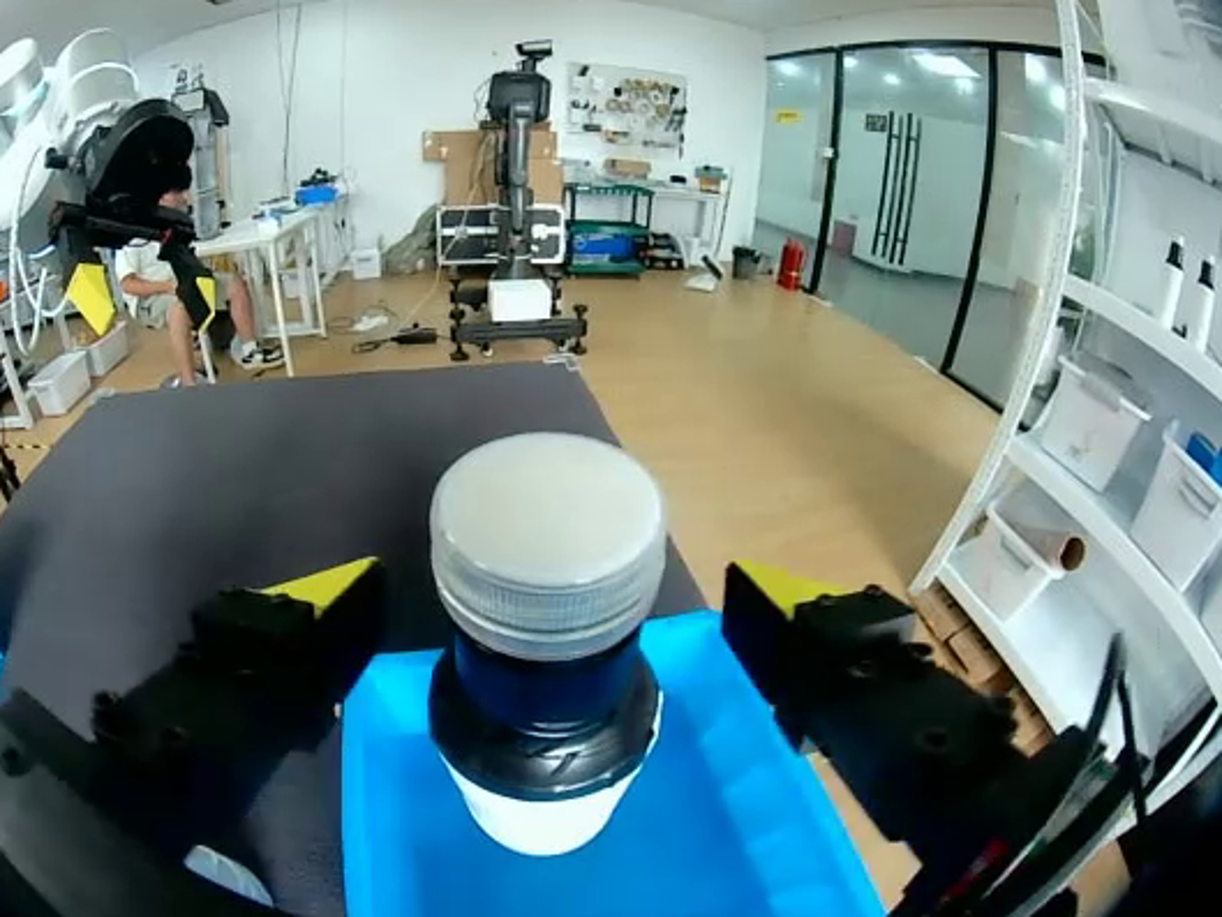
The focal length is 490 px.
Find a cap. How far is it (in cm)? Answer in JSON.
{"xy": [544, 520], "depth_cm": 6.9}
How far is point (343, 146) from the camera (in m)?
3.382
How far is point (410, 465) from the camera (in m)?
0.401
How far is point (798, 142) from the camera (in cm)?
368.2
